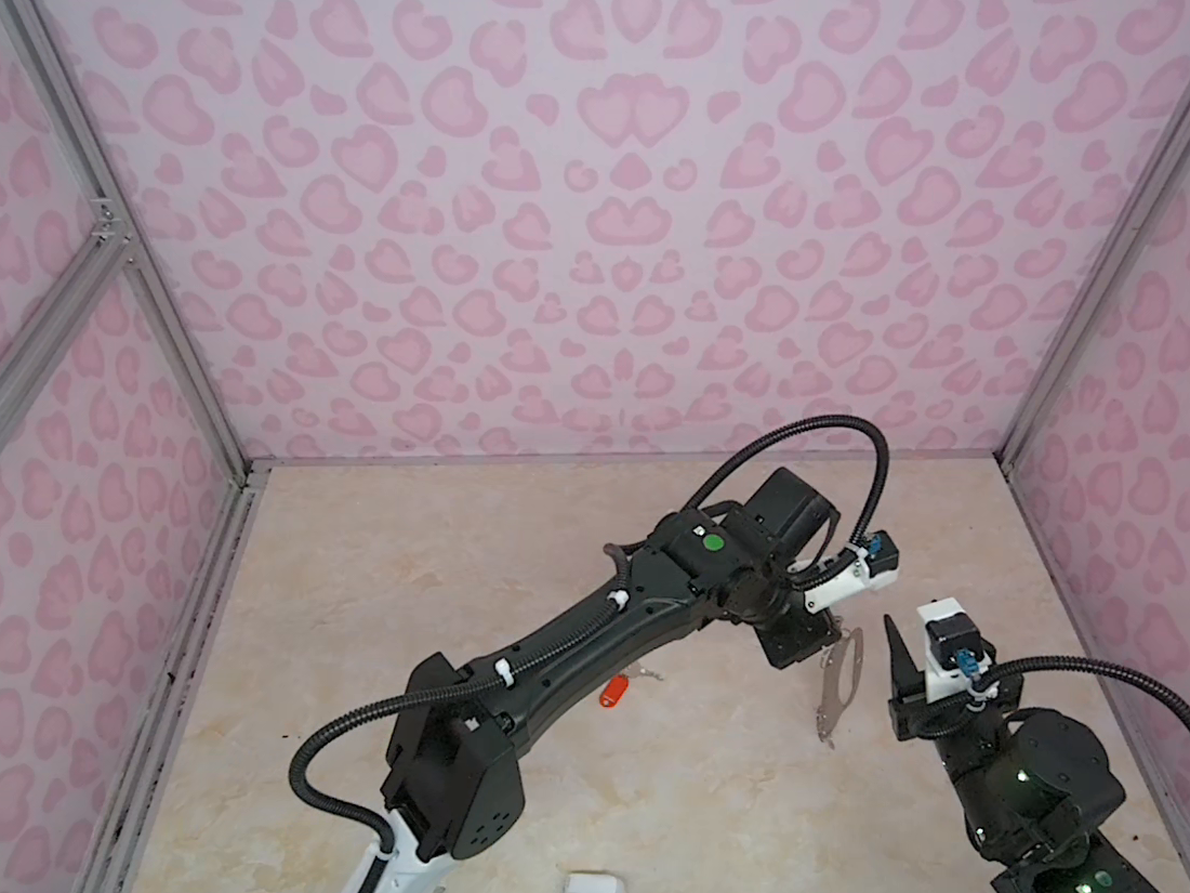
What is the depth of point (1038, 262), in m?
1.013
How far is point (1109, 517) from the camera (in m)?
1.059
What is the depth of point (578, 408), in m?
1.188
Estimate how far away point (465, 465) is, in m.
1.243
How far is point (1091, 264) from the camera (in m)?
1.013
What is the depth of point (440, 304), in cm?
106.0
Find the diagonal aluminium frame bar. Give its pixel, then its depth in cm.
(79, 285), 85.5 cm
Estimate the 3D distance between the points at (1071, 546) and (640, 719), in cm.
67.2
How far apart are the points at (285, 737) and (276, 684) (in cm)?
7.4
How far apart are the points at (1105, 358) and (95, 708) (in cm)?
132.2
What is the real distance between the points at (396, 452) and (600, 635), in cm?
77.8
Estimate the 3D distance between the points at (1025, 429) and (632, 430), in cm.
57.8
